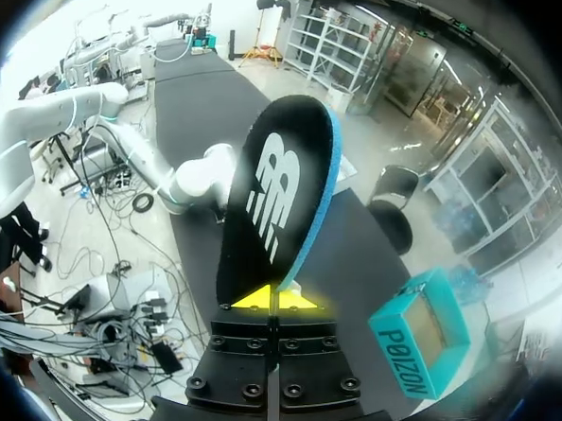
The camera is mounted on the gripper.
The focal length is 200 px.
### The surface at (219, 251) and the surface at (329, 99): distance?
332.6 centimeters

### In this picture, how far from the camera is the surface at (199, 302)?
46.5 centimeters

### please estimate depth for the surface at (197, 170)
47.4 centimeters

